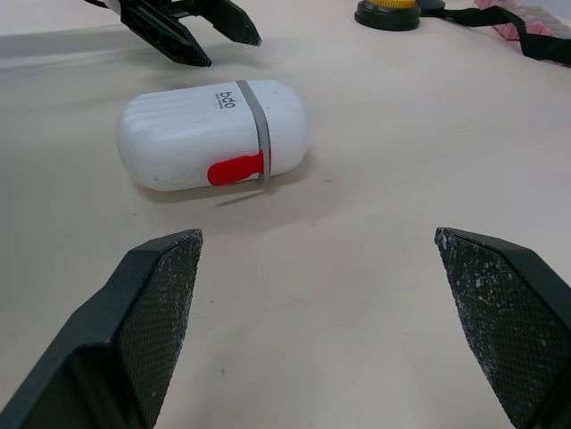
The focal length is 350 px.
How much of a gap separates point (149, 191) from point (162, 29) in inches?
5.71

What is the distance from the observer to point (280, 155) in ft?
0.67

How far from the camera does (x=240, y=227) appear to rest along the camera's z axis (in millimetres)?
193

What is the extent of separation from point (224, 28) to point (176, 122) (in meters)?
0.18

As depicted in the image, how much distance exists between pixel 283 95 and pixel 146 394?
0.597 feet

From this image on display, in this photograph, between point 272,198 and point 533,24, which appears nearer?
point 272,198

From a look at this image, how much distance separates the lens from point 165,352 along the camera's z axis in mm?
74

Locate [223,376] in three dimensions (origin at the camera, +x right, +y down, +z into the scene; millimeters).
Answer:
(-23, 58, 126)

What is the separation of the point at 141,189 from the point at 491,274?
0.19 metres

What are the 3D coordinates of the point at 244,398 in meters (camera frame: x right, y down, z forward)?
(-0.015, 0.065, 0.124)

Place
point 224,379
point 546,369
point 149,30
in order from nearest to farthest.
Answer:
1. point 546,369
2. point 224,379
3. point 149,30

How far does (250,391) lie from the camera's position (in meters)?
0.13

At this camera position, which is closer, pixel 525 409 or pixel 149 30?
pixel 525 409

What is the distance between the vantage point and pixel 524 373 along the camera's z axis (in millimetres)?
67

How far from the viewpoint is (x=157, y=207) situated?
0.660 feet

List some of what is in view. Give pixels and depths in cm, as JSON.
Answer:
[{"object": "red latch", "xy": [236, 170], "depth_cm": 19.7}]

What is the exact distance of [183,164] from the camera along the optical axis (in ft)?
0.61

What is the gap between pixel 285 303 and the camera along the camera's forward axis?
157 millimetres
